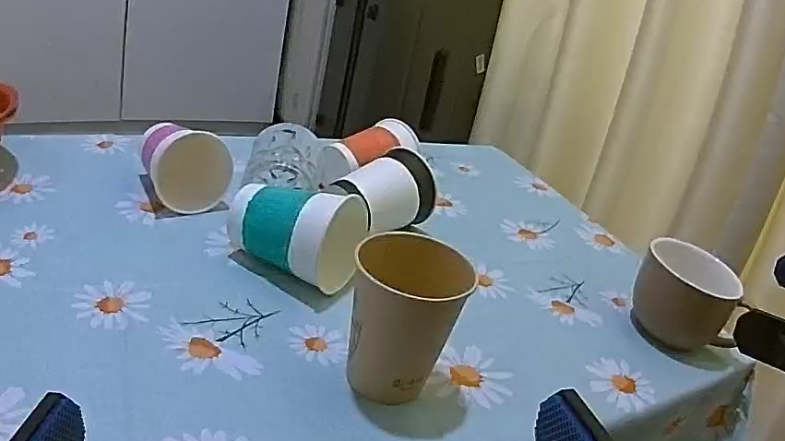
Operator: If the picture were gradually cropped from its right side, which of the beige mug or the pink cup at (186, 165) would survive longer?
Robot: the pink cup
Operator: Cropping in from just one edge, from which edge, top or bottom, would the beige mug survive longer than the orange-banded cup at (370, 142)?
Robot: top
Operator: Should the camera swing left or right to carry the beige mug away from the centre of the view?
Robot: left
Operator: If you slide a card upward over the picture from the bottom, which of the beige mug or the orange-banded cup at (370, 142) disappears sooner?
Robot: the beige mug
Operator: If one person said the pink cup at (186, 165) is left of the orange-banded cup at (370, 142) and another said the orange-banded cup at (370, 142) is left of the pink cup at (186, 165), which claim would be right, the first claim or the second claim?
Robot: the first claim
